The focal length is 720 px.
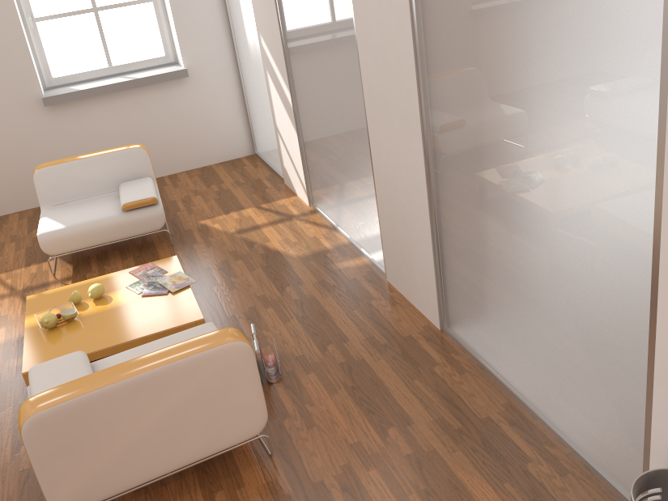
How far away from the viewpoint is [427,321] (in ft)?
13.2

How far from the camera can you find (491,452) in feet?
9.93

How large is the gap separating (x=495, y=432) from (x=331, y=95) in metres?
2.44

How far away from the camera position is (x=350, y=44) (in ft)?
13.4

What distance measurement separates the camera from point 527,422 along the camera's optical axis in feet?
10.4

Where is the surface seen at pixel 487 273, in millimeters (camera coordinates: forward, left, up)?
(3247, -696, -102)

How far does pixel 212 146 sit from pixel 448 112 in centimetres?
446

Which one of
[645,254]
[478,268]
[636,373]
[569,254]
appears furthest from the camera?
[478,268]

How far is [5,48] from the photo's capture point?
20.7ft

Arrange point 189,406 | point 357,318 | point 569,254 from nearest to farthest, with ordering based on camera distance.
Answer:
point 569,254 < point 189,406 < point 357,318

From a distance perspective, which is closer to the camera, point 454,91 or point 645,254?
point 645,254

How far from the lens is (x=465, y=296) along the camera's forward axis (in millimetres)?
3539

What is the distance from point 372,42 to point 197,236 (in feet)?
8.18

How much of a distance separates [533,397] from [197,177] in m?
4.63

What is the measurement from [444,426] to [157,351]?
1306 millimetres

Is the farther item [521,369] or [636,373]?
[521,369]

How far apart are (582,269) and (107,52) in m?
5.69

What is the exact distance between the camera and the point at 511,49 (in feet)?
8.48

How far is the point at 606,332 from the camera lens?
252 cm

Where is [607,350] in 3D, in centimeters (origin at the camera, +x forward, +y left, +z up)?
(254, -97, -36)

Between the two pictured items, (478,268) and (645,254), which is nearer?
(645,254)

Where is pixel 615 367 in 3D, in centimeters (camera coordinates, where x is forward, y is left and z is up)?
(253, -99, -41)

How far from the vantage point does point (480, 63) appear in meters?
2.81
